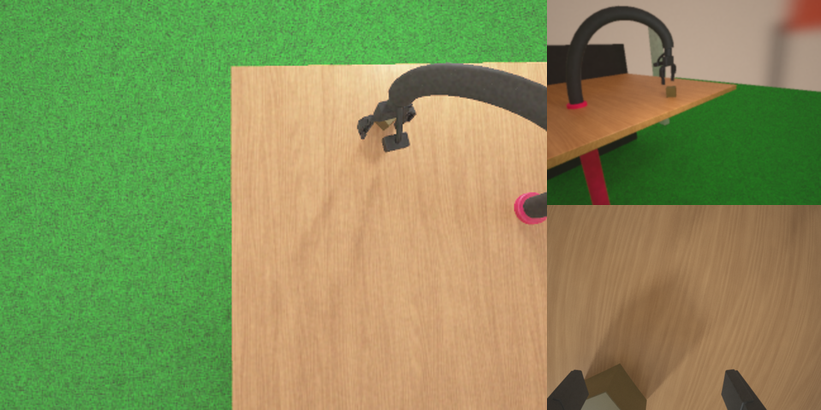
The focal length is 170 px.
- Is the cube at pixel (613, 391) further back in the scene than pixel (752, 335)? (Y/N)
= N
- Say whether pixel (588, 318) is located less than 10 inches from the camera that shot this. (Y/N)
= Y
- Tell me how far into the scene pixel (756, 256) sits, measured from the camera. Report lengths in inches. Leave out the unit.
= 6.5
